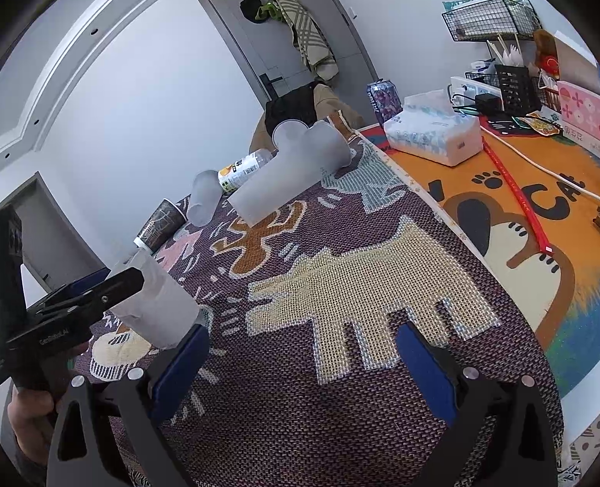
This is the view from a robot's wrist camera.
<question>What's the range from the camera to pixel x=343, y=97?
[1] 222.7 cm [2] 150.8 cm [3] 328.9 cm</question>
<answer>[2]</answer>
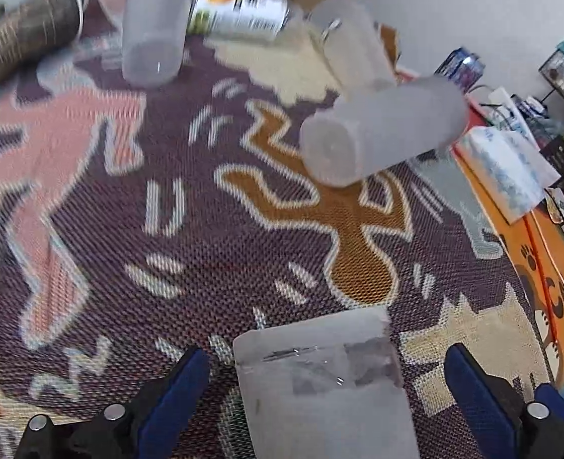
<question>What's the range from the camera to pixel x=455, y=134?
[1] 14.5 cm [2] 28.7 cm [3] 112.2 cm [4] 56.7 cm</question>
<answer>[2]</answer>
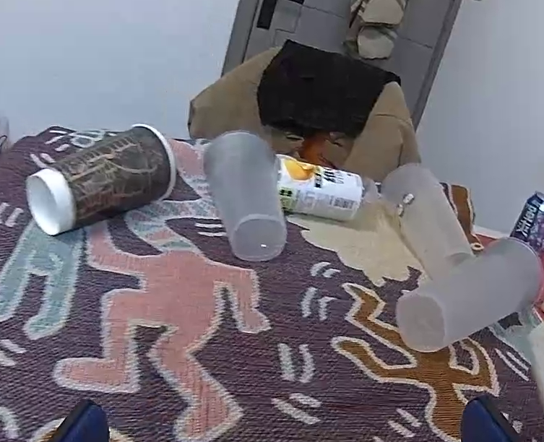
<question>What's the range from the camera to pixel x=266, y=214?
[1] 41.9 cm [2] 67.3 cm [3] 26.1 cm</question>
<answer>[1]</answer>
